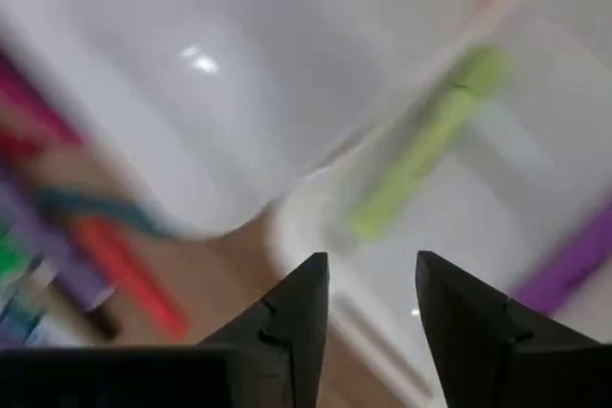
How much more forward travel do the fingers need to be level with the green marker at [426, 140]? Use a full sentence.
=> The fingertips would draw even with the green marker at [426, 140] after a forward move of 3.6 inches.
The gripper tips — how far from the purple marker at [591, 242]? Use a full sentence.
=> Right now, the purple marker at [591, 242] is 5.4 inches from the gripper tips.
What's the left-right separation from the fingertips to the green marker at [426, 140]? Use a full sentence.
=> The left/right displacement of the green marker at [426, 140] relative to the tool tip is 1.3 inches right.
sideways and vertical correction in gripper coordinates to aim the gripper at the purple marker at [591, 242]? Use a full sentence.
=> The alignment correction needed for the purple marker at [591, 242] in the gripper frame is 4.6 inches right and 1.1 inches down.
